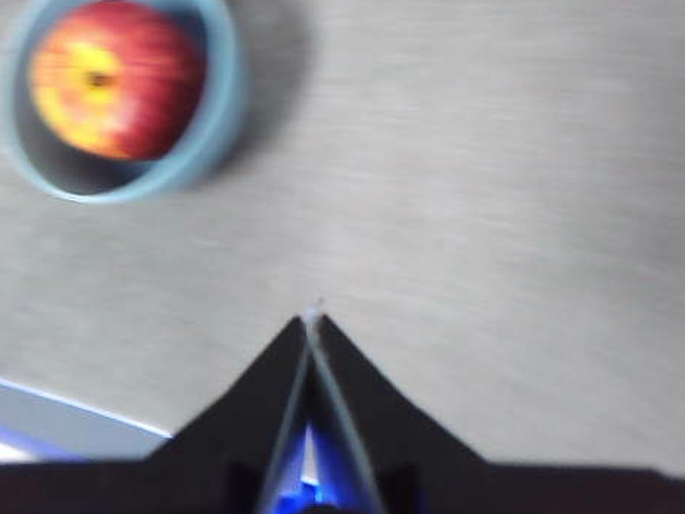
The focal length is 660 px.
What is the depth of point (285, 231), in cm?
31.6
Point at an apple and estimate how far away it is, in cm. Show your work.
Pixel: (117, 72)
Edges: (40, 41), (191, 116)
Size in pixels = sqrt((191 - 40)**2 + (116 - 41)**2) = 169 px
Actual size ~ 8.0 cm
Depth = focal length * actual size / size in pixels = 660 * 8.0 / 169 = 31.2 cm
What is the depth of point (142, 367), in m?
0.329
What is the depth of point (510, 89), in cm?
29.1
